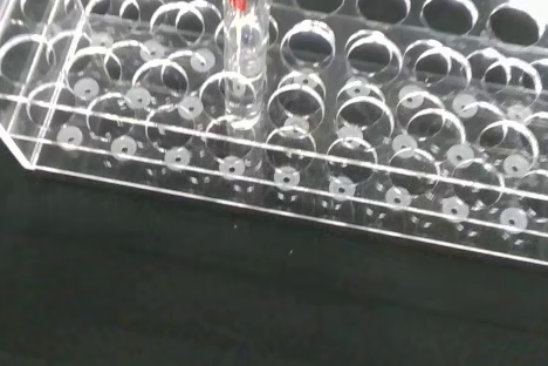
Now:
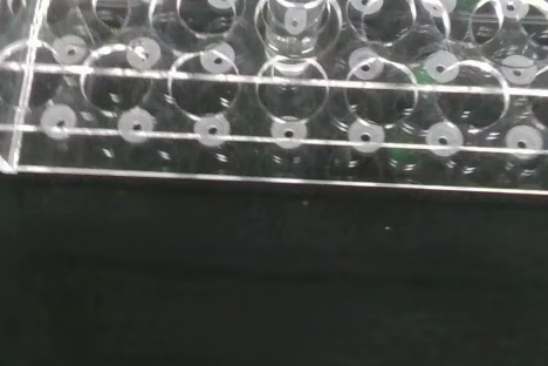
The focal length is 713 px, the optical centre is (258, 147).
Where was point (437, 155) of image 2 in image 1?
[334, 199]
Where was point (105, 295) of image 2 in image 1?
[83, 265]
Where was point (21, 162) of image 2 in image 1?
[39, 163]
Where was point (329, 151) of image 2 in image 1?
[256, 187]
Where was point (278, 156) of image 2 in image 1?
[221, 185]
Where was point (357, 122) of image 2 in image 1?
[282, 168]
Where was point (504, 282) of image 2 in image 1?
[364, 296]
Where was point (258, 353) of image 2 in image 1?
[182, 321]
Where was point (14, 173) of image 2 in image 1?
[33, 169]
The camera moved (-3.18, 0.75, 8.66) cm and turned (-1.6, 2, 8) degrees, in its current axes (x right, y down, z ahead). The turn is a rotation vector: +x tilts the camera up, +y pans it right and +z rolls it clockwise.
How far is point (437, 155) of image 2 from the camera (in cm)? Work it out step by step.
In image 1: (334, 199)
Lens distortion: small
Without the rotation = (334, 199) rotated by (1.6, -2, -8) degrees = (314, 170)
Shift in x = 314 - 437 = -123 px
Pixels from centre = 314 - 258 = 56 px
Depth = (focal length * move right - pixels from centre * move ahead) / shift = (713 * (-3.18) - 56 * 8.66) / (-123) = (-2267.34 - 484.96) / (-123) = -2752.3 / (-123) = 22.4 cm
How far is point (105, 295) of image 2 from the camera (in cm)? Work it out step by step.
In image 1: (83, 265)
Lens distortion: small
Without the rotation = (83, 265) rotated by (1.6, -2, -8) degrees = (74, 271)
Shift in x = 74 - 105 = -31 px
Pixels from centre = 74 - 258 = -184 px
Depth = (focal length * move right - pixels from centre * move ahead) / shift = (713 * (-3.18) - (-184) * 8.66) / (-31) = (-2267.34 - (-1593.44)) / (-31) = -673.9 / (-31) = 21.7 cm
